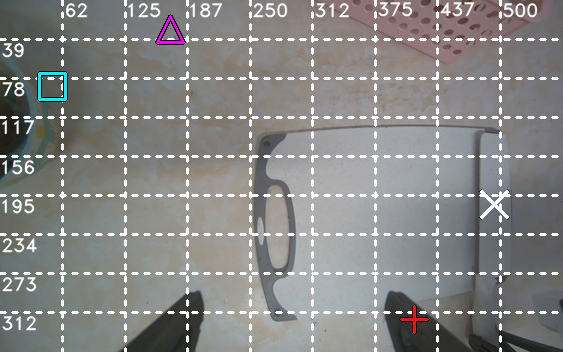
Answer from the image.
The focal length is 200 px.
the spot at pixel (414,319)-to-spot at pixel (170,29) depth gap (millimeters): 130
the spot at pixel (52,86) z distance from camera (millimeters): 186
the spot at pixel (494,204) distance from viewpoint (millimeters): 266
